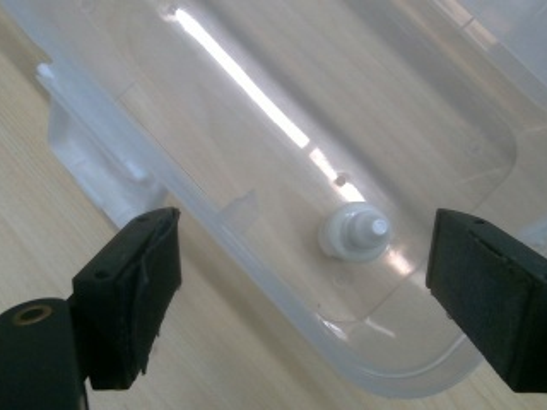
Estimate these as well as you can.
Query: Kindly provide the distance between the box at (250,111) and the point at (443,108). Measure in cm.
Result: I get 12.7cm.
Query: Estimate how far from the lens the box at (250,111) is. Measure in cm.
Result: 24.3cm.
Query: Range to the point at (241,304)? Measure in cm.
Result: Its depth is about 22.8cm.
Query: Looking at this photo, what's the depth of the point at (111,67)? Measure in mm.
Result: Close to 244mm.
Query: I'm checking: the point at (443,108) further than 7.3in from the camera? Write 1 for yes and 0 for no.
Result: 1
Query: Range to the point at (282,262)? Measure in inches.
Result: Somewhere near 9.1in.
